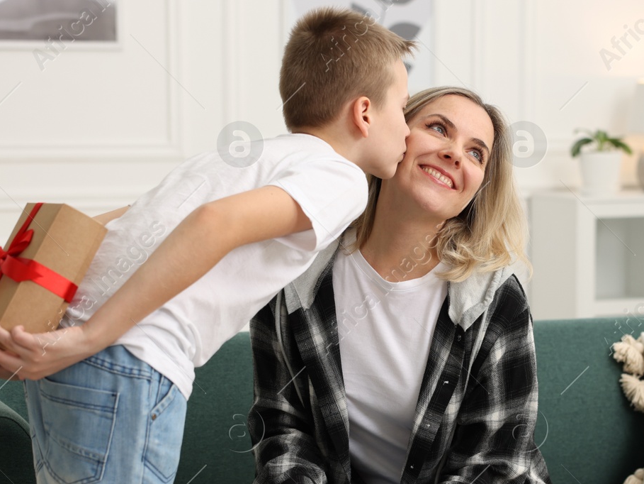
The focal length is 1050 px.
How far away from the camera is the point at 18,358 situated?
3.96ft

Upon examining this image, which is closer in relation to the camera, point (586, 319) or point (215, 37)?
point (586, 319)

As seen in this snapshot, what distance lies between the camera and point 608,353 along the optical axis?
7.37ft

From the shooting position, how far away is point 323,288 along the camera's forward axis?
1.76 meters

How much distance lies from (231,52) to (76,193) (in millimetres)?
789

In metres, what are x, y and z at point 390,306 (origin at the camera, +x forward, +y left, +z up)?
(1.75, -0.12, -0.11)

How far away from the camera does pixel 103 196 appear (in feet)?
13.0

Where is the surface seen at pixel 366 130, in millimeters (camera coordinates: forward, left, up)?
(1462, -62, 155)

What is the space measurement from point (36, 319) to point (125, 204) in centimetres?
285

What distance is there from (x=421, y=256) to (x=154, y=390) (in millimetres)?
668

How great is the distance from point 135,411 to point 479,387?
644 mm

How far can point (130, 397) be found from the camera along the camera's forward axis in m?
1.24

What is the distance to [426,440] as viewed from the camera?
1652 mm

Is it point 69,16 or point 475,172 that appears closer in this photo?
point 475,172

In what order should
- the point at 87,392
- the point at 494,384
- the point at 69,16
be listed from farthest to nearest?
1. the point at 69,16
2. the point at 494,384
3. the point at 87,392

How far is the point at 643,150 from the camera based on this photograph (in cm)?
433

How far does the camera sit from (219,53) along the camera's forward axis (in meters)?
4.06

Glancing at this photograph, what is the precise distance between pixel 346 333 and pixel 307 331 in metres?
0.07

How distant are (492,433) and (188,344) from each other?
59 cm

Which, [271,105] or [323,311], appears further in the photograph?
[271,105]

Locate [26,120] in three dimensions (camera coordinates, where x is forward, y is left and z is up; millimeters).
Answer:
(3872, 1063, 436)

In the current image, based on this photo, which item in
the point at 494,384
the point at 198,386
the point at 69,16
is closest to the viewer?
the point at 494,384

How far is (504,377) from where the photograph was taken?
167 cm
